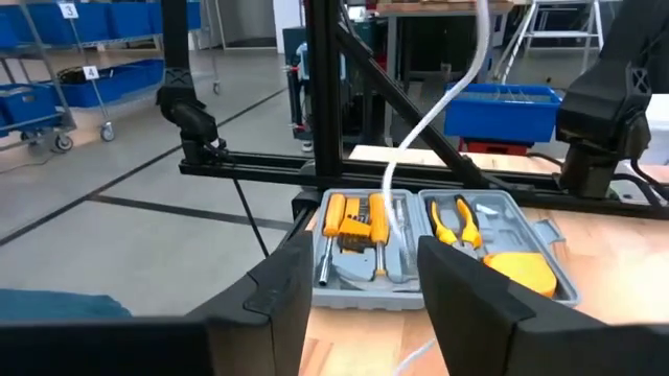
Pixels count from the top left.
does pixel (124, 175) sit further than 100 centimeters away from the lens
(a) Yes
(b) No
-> a
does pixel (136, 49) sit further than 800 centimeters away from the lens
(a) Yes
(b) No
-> b
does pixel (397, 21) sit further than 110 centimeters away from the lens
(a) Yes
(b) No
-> a
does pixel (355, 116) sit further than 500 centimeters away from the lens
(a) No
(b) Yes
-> a
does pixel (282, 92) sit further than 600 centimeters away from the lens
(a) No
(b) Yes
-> a
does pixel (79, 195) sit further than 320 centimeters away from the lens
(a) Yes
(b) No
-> b
